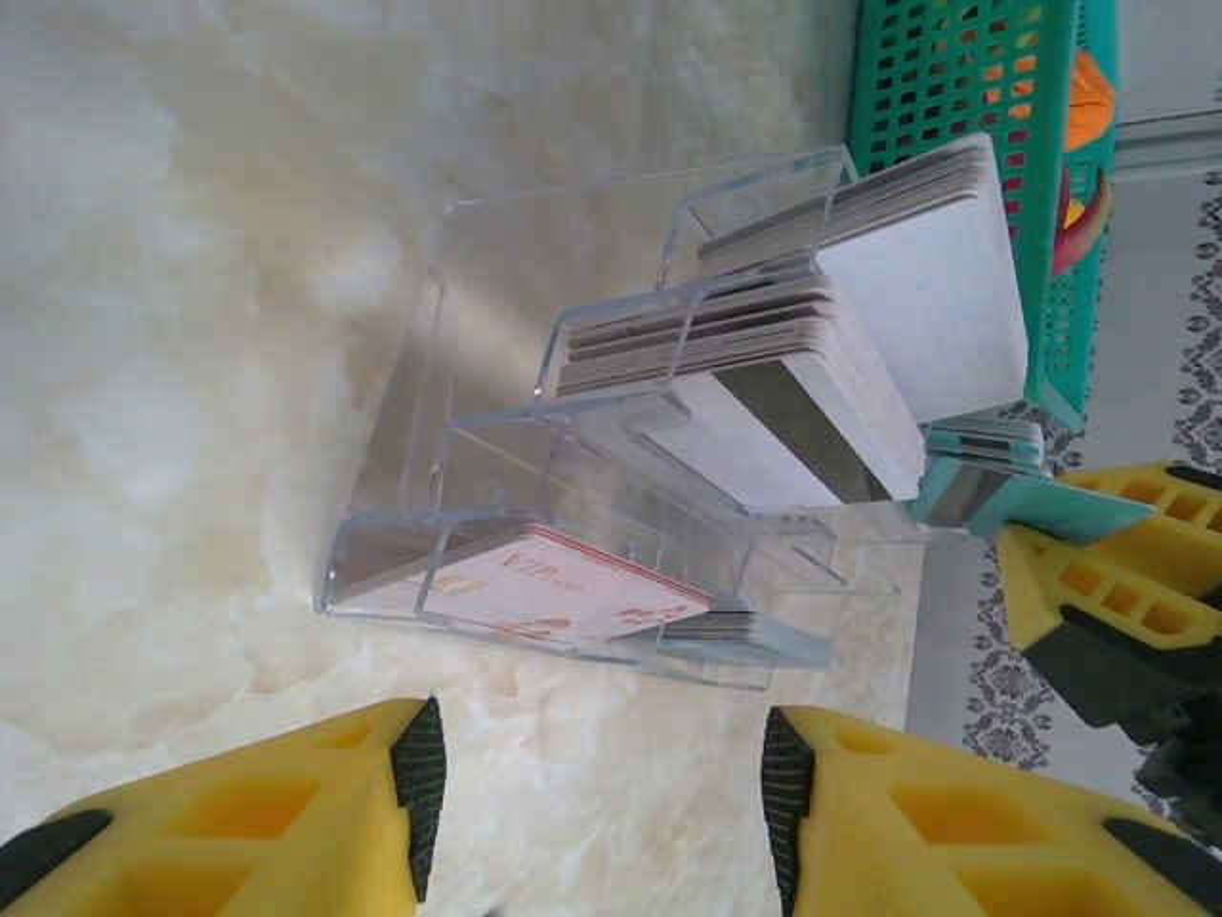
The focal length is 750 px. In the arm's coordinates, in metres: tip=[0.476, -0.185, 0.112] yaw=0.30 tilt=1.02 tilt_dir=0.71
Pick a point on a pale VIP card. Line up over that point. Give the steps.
Pale VIP card: at (537, 583)
Spot straight below the gripper: (207, 610)
Error right in the picture ≈ 0.052 m
Error up in the picture ≈ 0.001 m
Picture right, in the arm's axes = (cos(yaw), sin(yaw)) = (cos(0.30), sin(0.30)) = (0.955, 0.296)
Picture up, in the arm's axes = (-sin(yaw), cos(yaw)) = (-0.296, 0.955)
Move = error right × picture right + error up × picture up = 0.052 × (0.955, 0.296) + 0.001 × (-0.296, 0.955) = (0.049, 0.016) m
New position = tip + move = (0.476, -0.185) + (0.049, 0.016) = (0.525, -0.169) m
Length of the move = √(0.049² + 0.016²) = 0.052 m
Already lined up (within 0.02 m)? 0.052 ≥ 0.02, so no
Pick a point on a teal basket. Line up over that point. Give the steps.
Teal basket: at (948, 67)
Spot straight below the gripper: (207, 610)
Error right in the picture ≈ 0.328 m
Error up in the picture ≈ 0.196 m
Picture right, in the arm's axes = (cos(yaw), sin(yaw)) = (cos(0.30), sin(0.30)) = (0.955, 0.296)
Picture up, in the arm's axes = (-sin(yaw), cos(yaw)) = (-0.296, 0.955)
Move = error right × picture right + error up × picture up = 0.328 × (0.955, 0.296) + 0.196 × (-0.296, 0.955) = (0.255, 0.284) m
New position = tip + move = (0.476, -0.185) + (0.255, 0.284) = (0.731, 0.099) m
Length of the move = √(0.255² + 0.284²) = 0.382 m
Already lined up (within 0.02 m)? 0.382 ≥ 0.02, so no
